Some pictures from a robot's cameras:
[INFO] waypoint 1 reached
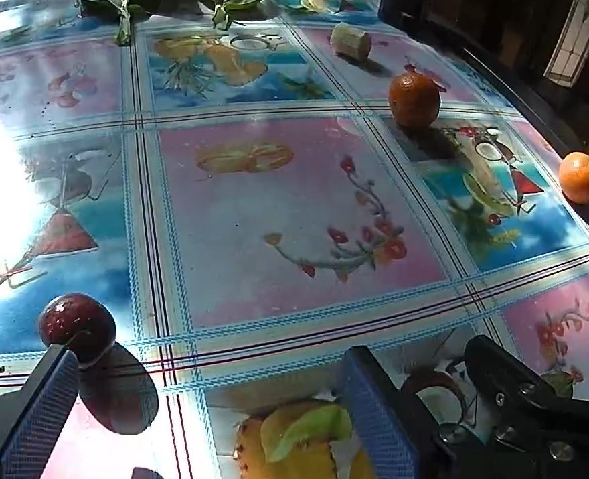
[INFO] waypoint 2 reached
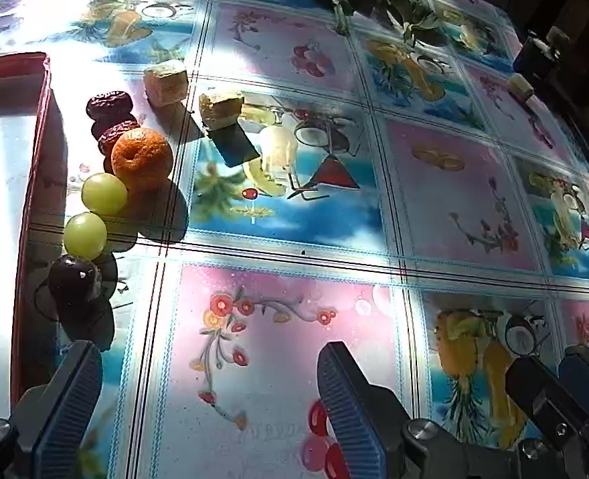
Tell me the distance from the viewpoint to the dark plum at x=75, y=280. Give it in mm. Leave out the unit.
173
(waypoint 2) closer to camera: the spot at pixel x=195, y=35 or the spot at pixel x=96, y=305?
spot at pixel x=96, y=305
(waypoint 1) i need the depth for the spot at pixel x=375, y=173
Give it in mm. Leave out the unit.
235
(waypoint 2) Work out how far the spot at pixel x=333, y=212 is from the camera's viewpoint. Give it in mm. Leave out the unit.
265
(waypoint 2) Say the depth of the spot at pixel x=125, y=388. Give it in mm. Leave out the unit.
176
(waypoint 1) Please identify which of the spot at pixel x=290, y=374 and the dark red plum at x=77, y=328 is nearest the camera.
dark red plum at x=77, y=328
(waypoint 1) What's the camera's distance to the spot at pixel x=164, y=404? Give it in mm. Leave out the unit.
133
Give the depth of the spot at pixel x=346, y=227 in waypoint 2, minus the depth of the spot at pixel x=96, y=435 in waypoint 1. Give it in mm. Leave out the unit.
142
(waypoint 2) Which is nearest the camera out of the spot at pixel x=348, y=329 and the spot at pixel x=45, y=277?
spot at pixel x=45, y=277
